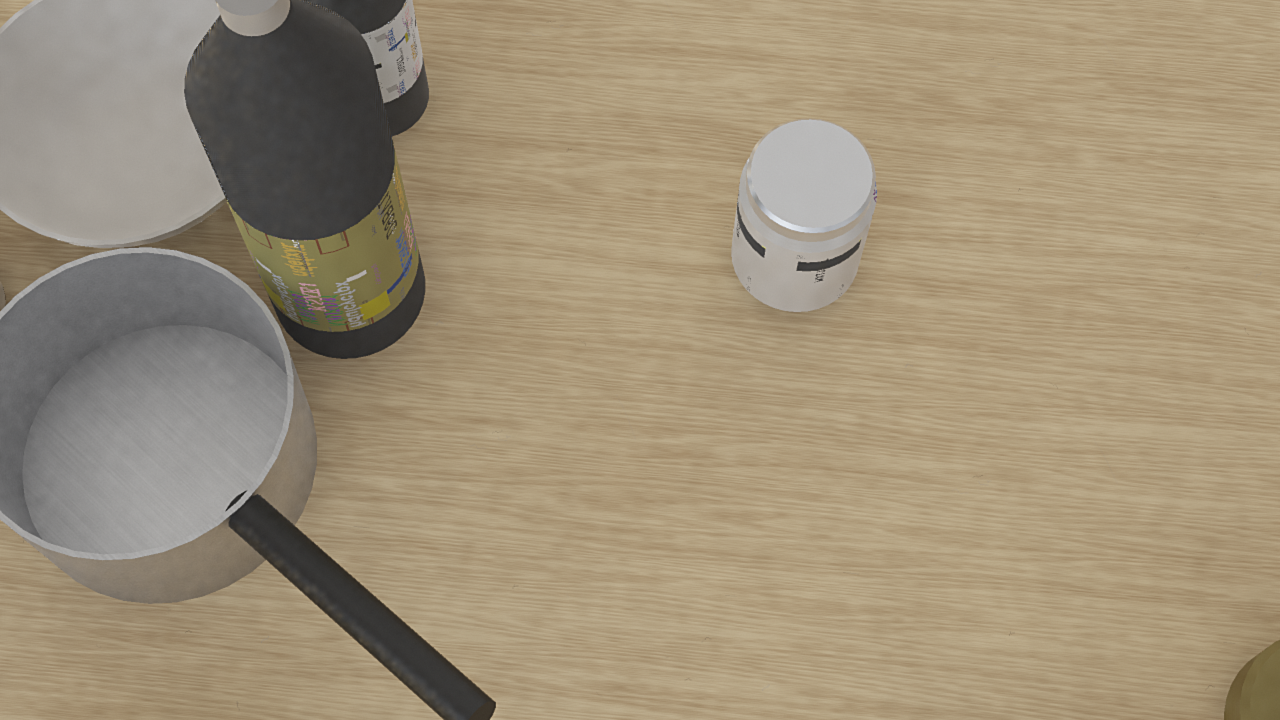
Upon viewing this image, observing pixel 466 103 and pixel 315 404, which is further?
pixel 466 103

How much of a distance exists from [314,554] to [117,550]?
161 mm

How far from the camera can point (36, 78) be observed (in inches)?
42.71

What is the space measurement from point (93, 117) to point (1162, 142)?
2.099 ft

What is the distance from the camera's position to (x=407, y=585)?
100.0cm

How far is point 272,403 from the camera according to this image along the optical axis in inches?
40.71

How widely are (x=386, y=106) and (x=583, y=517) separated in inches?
10.50

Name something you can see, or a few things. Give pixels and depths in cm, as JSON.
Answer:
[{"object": "bottle", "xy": [309, 171], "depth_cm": 84.4}, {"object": "bowl", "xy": [103, 121], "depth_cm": 110.0}]

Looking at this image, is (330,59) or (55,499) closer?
(330,59)

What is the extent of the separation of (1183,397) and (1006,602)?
0.530ft

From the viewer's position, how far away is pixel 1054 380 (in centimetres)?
104.8

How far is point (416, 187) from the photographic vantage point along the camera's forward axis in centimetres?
109.0

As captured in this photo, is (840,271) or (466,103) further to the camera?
(466,103)

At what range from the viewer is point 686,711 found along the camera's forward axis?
97.5cm

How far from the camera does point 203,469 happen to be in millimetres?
1019

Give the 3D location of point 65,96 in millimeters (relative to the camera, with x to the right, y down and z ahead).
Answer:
(-342, -157, 1097)

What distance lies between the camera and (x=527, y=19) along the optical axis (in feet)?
3.721

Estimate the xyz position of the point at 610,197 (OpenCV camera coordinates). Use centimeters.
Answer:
(-1.7, -9.6, 108.9)
